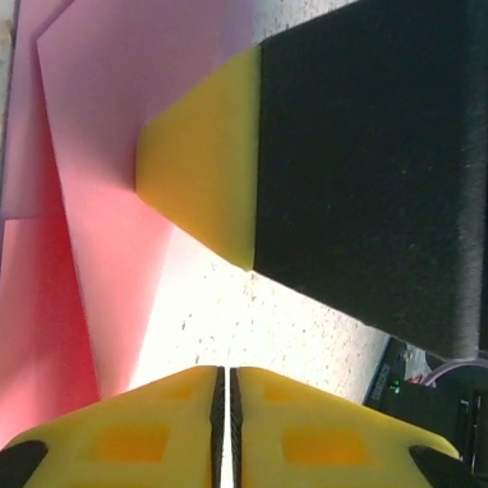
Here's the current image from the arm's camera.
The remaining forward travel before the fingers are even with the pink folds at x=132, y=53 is 5.5 centimetres.
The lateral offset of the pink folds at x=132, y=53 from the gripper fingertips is 2.4 centimetres left.
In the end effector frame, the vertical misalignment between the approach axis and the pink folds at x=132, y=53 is 5.1 centimetres up.
